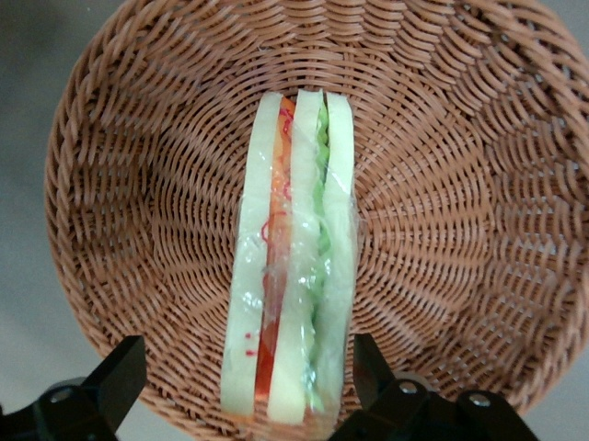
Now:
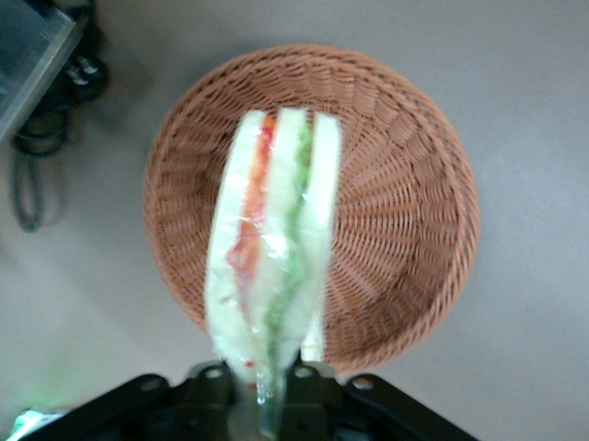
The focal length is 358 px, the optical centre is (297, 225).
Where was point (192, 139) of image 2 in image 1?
[126, 109]
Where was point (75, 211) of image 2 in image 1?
out of view
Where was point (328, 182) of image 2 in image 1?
moved
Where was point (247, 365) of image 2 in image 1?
moved
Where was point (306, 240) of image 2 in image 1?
moved
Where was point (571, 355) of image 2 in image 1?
out of view
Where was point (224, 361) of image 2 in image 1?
on the gripper
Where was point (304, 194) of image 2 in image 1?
moved
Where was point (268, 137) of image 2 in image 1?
moved
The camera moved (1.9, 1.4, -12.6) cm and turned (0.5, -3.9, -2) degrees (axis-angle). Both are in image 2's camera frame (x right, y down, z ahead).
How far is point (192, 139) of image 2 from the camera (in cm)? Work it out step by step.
Same point in image 1: (126, 109)
Lens distortion: small
Without the rotation = (126, 109) rotated by (-0.5, 3.9, 2) degrees = (159, 110)
Parallax in x = 159 − 192 = -33 px
Pixels from centre = 159 − 297 = -138 px
Depth = (focal length × move right − pixels from centre × move ahead) ÷ parallax = (358 × 1.9 − (-138) × (-12.6)) ÷ (-33) = (680.2 − 1738.8) ÷ (-33) = -1058.6 ÷ (-33) = 32.1 cm
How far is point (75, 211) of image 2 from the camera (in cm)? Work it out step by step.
Same point in image 1: out of view, so can't triangulate
Estimated depth ≈ 42.3 cm
